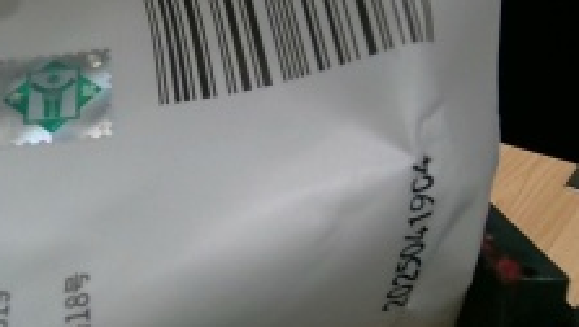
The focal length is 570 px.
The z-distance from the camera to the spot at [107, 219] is 7 centimeters.
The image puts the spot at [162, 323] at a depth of 6 centimeters.
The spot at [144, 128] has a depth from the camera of 7 centimeters.
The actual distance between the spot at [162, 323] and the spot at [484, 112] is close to 5 centimeters.
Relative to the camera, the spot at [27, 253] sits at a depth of 7 centimeters.
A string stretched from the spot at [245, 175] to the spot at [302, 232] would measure 1 centimeter.
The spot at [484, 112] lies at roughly 7 centimeters from the camera.
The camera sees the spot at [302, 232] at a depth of 6 centimeters.
